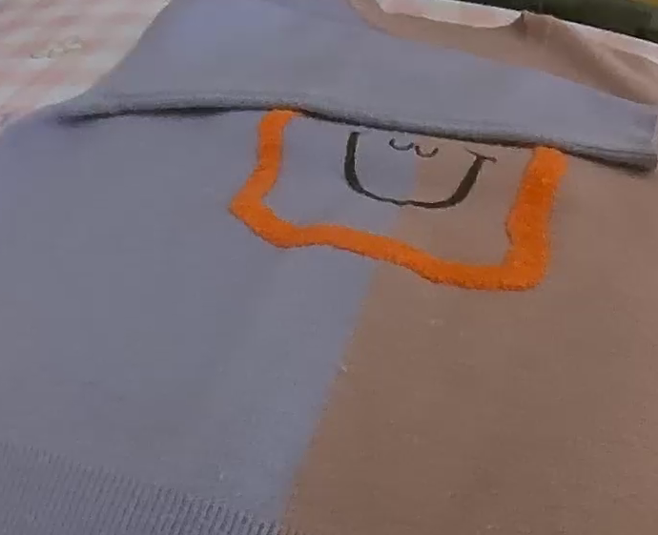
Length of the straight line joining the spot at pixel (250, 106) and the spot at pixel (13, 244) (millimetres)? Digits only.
142

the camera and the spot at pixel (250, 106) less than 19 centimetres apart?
No.

